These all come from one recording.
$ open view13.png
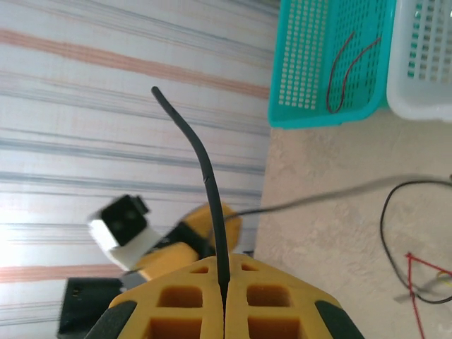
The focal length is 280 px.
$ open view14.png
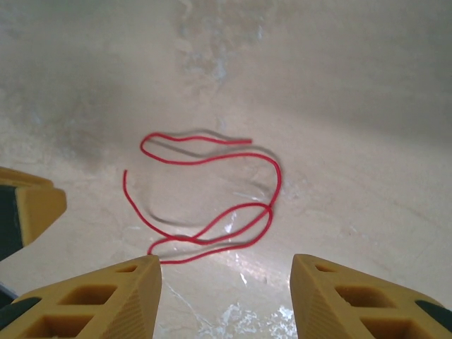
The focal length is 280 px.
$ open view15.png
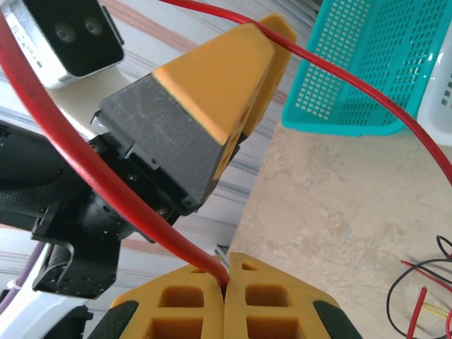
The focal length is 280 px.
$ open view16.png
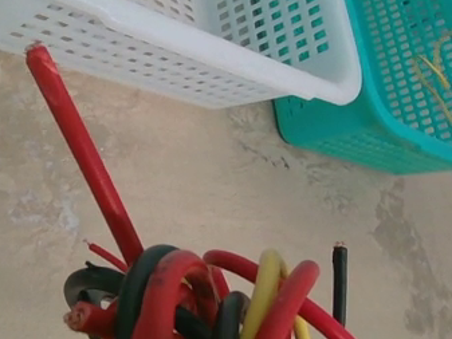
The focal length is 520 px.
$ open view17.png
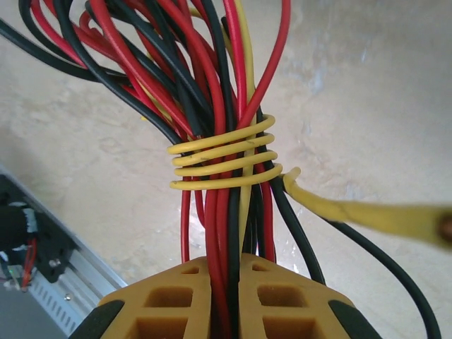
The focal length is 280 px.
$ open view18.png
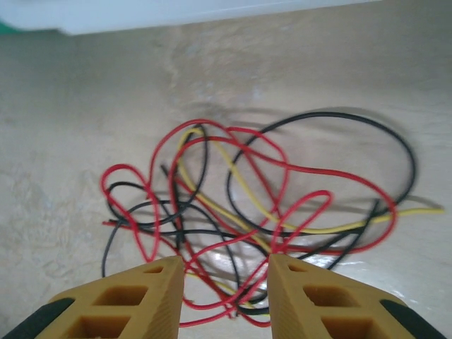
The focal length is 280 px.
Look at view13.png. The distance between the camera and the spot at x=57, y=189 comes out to 25.6 in.
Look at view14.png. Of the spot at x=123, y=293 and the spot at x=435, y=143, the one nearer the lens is the spot at x=123, y=293.
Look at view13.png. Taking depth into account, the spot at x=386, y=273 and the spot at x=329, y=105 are 12.1 in apart.
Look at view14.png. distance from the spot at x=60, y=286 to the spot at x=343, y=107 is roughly 7.8 in
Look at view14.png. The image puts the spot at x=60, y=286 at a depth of 2.8 in.
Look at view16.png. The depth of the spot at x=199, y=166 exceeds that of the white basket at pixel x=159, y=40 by 5.6 in.
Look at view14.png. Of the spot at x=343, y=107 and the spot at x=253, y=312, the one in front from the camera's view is the spot at x=343, y=107.
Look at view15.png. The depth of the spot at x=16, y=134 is 6.8 in.
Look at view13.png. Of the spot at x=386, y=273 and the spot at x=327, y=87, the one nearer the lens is the spot at x=386, y=273.
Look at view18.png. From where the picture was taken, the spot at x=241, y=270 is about 8.8 in away.
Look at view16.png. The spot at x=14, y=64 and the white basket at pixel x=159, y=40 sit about 4.4 in from each other.
